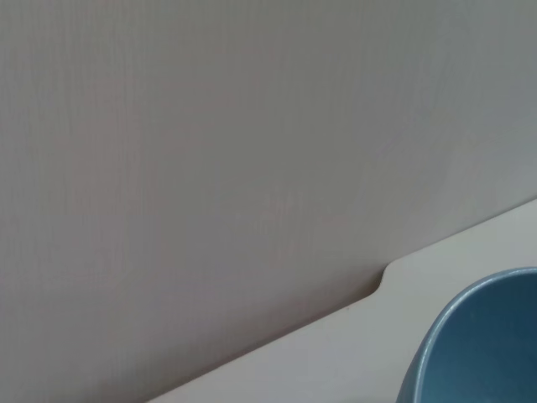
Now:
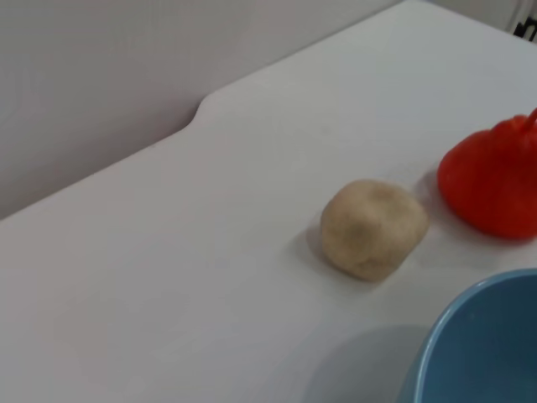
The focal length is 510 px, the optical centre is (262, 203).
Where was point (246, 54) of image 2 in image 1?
[427, 230]
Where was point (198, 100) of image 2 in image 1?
[380, 267]
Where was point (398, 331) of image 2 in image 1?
out of view
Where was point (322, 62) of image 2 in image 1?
[496, 241]
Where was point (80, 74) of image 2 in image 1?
[303, 245]
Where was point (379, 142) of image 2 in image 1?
out of view
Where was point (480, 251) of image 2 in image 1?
out of view
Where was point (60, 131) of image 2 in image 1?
[278, 289]
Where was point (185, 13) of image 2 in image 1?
[388, 199]
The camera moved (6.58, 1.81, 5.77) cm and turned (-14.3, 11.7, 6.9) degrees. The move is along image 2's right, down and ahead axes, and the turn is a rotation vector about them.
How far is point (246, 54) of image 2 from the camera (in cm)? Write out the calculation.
In image 1: (427, 230)
Lens distortion: small
Corrected for the turn = (427, 230) rotated by (14.3, -11.7, -6.9) degrees = (314, 89)
Disparity in x = 314 - 246 = 68 px
Pixels from centre = 314 - 262 = 52 px
Depth = (focal length * move right - pixels from centre * move ahead) / disparity = (510 * 6.58 - 52 * 5.77) / 68 = (3355.8 - 300.04) / 68 = 3055.76 / 68 = 44.9 cm
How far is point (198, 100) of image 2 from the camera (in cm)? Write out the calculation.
In image 1: (380, 267)
Lens distortion: small
Corrected for the turn = (380, 267) rotated by (14.3, -11.7, -6.9) degrees = (273, 131)
Disparity in x = 273 - 198 = 75 px
Pixels from centre = 273 - 262 = 11 px
Depth = (focal length * move right - pixels from centre * move ahead) / disparity = (510 * 6.58 - 11 * 5.77) / 75 = (3355.8 - 63.47) / 75 = 3292.33 / 75 = 43.9 cm
